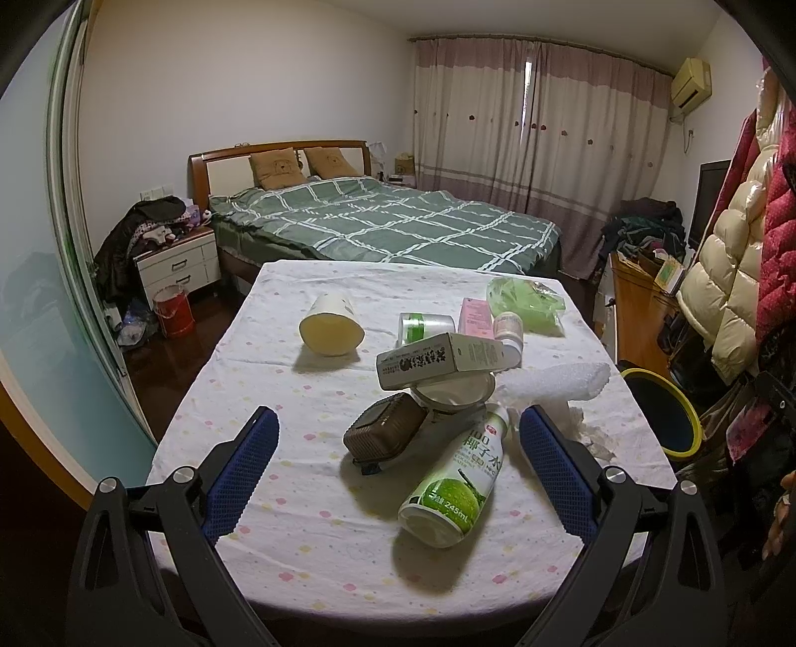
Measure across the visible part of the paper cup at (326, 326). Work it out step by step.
Physical size: about 7.7 cm
Edge pixels: (301, 338), (356, 314)
Size in pixels = sqrt((356 - 301)^2 + (338 - 314)^2) = 60 px
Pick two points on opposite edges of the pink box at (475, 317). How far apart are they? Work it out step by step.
Physical size: about 4.7 cm
Edge pixels: (459, 315), (492, 320)
Size in pixels = sqrt((492 - 459)^2 + (320 - 315)^2) = 33 px
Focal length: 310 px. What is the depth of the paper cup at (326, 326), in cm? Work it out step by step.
Depth = focal length * physical size / size in pixels = 310 * 7.7 / 60 = 39.8 cm
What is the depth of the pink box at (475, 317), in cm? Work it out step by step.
Depth = focal length * physical size / size in pixels = 310 * 4.7 / 33 = 44.2 cm
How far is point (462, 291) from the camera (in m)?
0.575
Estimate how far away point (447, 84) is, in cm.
264.3
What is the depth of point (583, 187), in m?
2.381
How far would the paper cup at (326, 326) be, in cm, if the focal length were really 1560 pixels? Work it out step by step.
Depth = focal length * physical size / size in pixels = 1560 * 7.7 / 60 = 200.2 cm
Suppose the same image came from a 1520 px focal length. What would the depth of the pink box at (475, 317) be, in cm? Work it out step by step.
Depth = focal length * physical size / size in pixels = 1520 * 4.7 / 33 = 216.5 cm
